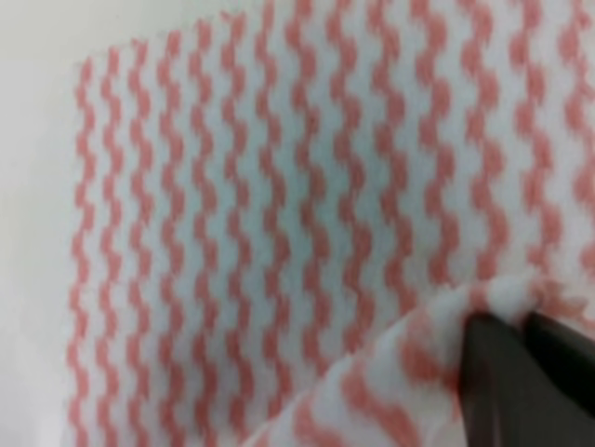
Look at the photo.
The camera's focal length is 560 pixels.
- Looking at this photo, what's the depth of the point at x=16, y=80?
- 237 millimeters
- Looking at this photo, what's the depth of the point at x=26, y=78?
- 235 millimeters
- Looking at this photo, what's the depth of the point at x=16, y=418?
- 213 millimeters
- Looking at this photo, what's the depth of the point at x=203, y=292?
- 184 millimeters
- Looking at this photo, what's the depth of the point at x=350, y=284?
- 169 millimeters
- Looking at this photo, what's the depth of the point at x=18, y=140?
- 231 millimeters
